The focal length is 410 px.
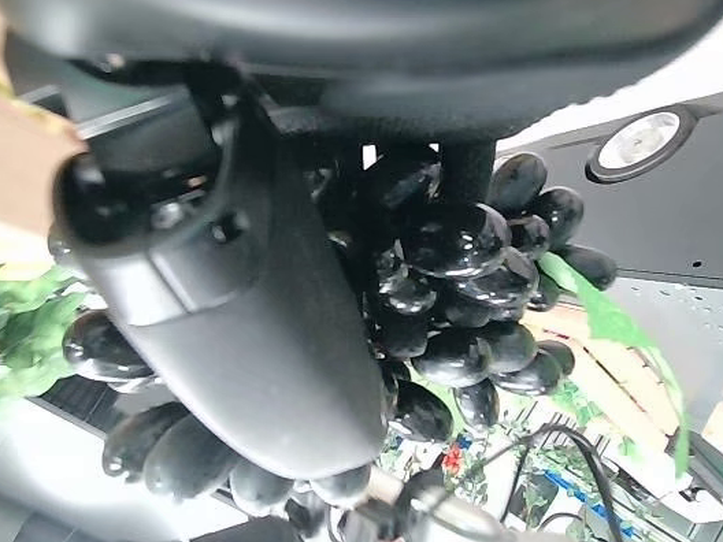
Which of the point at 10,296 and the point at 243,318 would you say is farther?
the point at 10,296

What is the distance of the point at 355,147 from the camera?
10.0cm

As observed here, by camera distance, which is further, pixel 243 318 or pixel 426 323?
pixel 426 323

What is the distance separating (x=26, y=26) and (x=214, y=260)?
35 mm

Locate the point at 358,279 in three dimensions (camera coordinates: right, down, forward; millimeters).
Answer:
(-1, 2, 108)

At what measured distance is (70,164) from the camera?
0.060 metres

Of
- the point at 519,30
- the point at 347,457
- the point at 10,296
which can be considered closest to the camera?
the point at 519,30

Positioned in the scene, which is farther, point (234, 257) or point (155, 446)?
point (155, 446)

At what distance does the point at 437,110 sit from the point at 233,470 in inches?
3.94

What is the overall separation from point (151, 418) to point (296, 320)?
0.220 ft

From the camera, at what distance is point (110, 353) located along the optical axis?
9.9cm

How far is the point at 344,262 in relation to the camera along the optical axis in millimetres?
108

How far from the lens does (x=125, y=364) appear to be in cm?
10.1

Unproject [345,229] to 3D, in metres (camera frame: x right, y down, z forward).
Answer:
(-0.005, -0.011, 0.110)

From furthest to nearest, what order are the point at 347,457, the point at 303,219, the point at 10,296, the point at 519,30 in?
the point at 10,296
the point at 347,457
the point at 303,219
the point at 519,30

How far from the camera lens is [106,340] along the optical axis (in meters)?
0.098

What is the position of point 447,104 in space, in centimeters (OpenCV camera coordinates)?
(1.3, -2.7, 6.7)

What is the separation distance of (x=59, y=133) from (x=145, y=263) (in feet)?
0.708

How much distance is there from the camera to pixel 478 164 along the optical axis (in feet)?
0.362

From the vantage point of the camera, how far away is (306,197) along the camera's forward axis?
0.074 m

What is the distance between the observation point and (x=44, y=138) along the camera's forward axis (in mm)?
204

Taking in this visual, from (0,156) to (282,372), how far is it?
196mm

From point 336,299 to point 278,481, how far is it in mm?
61
